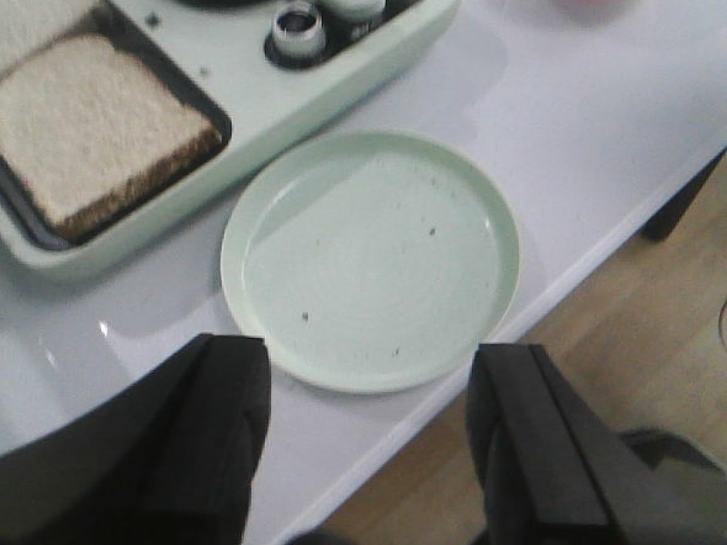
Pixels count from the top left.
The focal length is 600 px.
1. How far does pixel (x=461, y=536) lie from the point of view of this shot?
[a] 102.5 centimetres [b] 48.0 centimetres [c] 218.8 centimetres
a
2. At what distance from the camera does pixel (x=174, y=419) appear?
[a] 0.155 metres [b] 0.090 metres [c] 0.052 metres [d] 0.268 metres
b
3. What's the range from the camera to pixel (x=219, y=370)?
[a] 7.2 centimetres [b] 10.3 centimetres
b
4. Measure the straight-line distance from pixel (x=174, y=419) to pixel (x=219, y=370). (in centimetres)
1.4 centimetres
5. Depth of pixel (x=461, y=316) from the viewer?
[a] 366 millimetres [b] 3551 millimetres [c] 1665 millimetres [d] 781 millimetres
a
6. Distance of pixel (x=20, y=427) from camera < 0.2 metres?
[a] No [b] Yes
a
